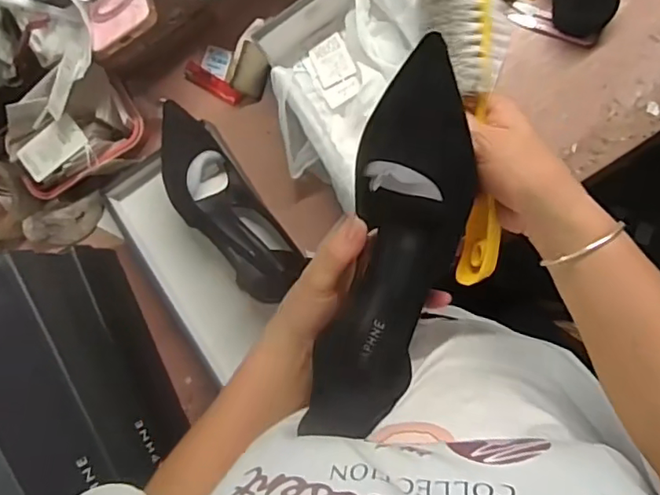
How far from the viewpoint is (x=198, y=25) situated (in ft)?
2.245

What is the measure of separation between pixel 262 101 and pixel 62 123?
0.754ft

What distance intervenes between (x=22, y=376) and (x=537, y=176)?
45.8cm

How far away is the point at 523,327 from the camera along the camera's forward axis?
2.416ft

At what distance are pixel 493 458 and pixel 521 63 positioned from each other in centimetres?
49.8

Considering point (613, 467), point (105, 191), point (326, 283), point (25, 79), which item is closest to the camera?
point (613, 467)

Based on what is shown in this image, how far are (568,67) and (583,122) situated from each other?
0.067 metres

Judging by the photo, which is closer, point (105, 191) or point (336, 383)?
point (336, 383)

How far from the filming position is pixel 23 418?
47.8cm

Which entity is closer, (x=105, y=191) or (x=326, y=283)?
(x=326, y=283)

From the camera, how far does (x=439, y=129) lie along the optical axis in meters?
0.347

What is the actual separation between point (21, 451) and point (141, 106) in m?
0.415

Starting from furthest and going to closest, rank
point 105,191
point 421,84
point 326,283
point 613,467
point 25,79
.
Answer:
point 105,191 > point 25,79 > point 326,283 > point 421,84 > point 613,467

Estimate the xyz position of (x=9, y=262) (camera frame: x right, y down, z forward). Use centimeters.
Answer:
(-31.3, 1.5, 55.0)

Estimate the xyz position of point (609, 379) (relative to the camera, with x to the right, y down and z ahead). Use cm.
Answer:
(18.7, 8.8, 37.1)

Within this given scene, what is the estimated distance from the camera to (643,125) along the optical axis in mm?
624

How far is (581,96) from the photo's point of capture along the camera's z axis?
25.23 inches

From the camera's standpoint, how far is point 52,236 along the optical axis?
70.7 centimetres

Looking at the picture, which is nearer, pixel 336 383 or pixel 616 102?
pixel 336 383

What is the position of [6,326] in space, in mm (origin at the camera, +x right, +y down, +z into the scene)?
(-296, 72, 514)

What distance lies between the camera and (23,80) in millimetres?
619

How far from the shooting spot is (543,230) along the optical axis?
0.374 m

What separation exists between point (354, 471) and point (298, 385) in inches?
5.26
